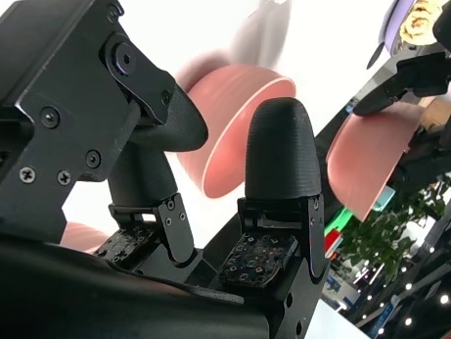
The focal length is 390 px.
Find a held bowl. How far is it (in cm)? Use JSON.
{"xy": [380, 165], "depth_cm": 34.4}
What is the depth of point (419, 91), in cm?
32.1
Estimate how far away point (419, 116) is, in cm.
33.6
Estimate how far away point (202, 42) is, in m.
0.288
